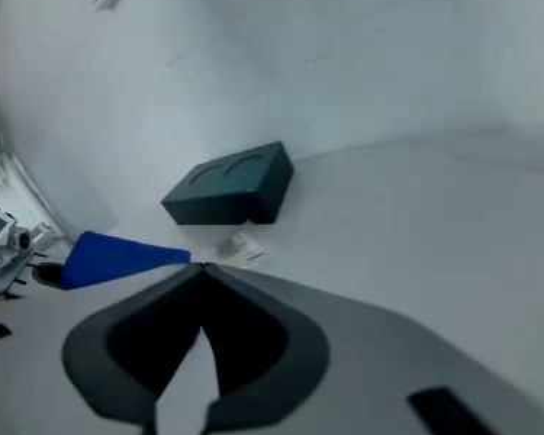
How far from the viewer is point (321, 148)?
1.413 feet

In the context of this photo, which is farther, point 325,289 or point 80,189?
point 80,189

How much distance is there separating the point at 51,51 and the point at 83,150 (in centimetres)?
47.0

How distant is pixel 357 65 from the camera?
12.11 inches

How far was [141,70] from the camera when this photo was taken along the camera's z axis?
38.9cm

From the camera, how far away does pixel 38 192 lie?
191.1 centimetres

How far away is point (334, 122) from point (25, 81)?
148.0 cm

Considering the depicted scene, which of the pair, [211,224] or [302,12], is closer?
[302,12]

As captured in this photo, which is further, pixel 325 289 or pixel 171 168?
pixel 171 168

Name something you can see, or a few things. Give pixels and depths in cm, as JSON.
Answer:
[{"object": "cloth", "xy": [116, 260], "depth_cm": 20.2}]

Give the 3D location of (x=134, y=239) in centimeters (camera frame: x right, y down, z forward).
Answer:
(-33.1, 7.1, 48.2)

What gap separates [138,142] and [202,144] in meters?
0.256

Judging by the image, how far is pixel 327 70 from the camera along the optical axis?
1.062 ft

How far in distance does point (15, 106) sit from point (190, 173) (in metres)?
1.721

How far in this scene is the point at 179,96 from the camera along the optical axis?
0.421 meters

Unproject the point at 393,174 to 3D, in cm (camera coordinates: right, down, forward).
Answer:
(17.8, -5.3, 31.7)

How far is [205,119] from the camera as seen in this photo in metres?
0.450

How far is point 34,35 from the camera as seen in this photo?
32.9cm
